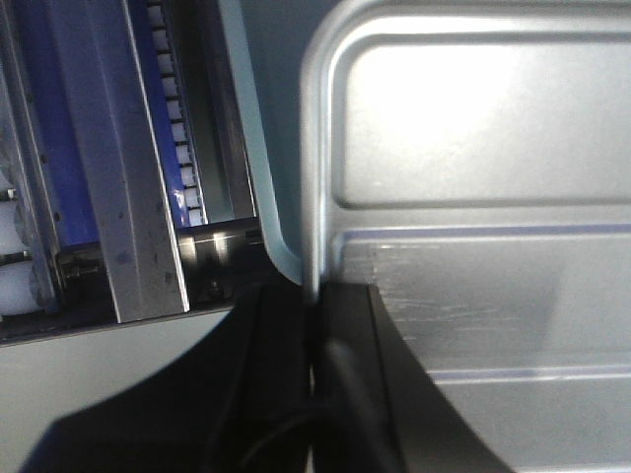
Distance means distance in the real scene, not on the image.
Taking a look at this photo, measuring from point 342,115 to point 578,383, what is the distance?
0.356ft

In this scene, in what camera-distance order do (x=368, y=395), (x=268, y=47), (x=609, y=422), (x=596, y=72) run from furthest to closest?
(x=268, y=47)
(x=609, y=422)
(x=596, y=72)
(x=368, y=395)

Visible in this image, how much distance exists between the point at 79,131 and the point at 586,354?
0.24 m

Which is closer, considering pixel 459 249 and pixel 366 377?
pixel 366 377

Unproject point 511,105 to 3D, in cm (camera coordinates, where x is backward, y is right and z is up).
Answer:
(-10.6, 4.5, 2.4)

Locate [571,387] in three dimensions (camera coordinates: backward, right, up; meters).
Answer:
(-0.144, 0.078, -0.051)

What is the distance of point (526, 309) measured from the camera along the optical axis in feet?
0.42

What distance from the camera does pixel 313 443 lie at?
80mm

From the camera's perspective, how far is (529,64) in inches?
4.07

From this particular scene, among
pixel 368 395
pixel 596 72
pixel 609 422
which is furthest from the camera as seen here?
pixel 609 422

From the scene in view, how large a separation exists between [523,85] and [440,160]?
2.3 cm

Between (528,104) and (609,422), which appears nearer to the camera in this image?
(528,104)

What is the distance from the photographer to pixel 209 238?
285 mm

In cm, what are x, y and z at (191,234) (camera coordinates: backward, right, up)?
(-28.6, -6.6, -1.1)

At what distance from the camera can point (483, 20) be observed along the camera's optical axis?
0.10 meters

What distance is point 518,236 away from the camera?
0.390 feet

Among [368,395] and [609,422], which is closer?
[368,395]

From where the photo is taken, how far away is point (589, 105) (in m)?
0.11

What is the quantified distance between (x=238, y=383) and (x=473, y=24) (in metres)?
0.08

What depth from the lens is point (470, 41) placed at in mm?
100

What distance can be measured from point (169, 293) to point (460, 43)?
0.23 meters

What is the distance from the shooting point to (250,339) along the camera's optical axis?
85 millimetres

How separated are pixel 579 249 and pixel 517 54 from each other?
0.170ft
